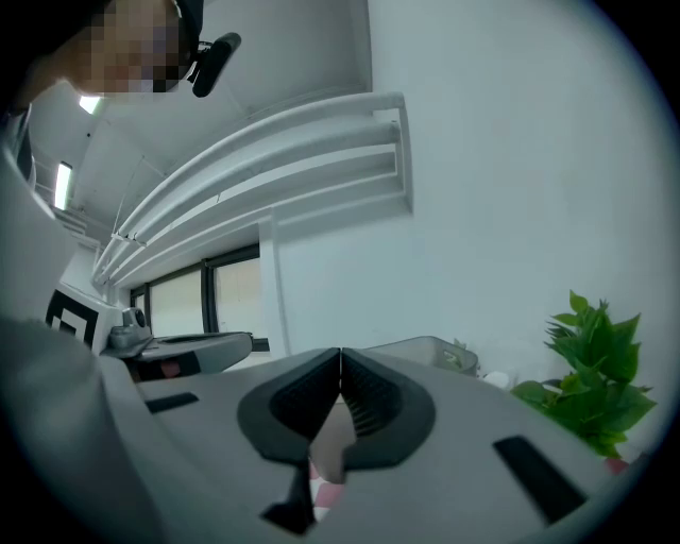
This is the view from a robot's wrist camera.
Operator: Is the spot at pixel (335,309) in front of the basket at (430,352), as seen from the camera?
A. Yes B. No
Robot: B.
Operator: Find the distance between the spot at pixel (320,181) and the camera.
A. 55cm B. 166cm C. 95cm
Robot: C.
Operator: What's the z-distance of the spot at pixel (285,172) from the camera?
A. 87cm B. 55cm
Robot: A.
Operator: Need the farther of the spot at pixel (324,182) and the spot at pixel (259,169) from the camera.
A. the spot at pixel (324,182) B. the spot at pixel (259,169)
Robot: A.
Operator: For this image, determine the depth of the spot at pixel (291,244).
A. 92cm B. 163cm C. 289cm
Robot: A.
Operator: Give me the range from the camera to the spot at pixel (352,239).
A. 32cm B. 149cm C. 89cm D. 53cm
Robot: C.
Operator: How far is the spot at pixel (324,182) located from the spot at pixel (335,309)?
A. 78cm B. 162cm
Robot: A.
